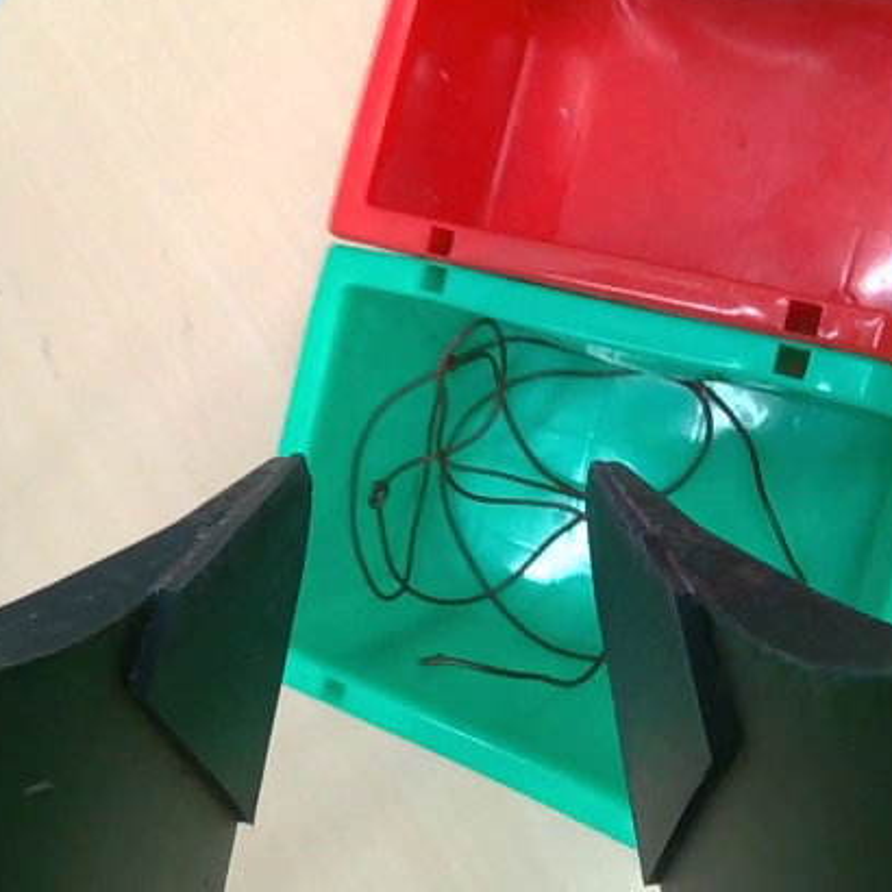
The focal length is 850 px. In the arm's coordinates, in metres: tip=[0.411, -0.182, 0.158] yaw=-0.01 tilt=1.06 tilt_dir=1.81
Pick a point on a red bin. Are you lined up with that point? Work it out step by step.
Red bin: pixel (793, 92)
Going straight down, the gripper lands at: (629, 476)
Gap right in the picture: about 0.056 m
Gap up in the picture: about 0.116 m
Picture right, in the arm's axes = (cos(yaw), sin(yaw)) = (cos(-0.01), sin(-0.01)) = (1.000, -0.010)
Picture up, in the arm's axes = (-sin(yaw), cos(yaw)) = (0.010, 1.000)
Move = gap right * picture right + gap up * picture up = 0.056 * (1.000, -0.010) + 0.116 * (0.010, 1.000) = (0.057, 0.115) m
Goal = tip + move = (0.411, -0.182) + (0.057, 0.115) = (0.468, -0.067) m
Length of the move = sqrt(0.057^2 + 0.115^2) = 0.128 m
Lined up (within 0.02 m)? 0.128 >= 0.02, so no
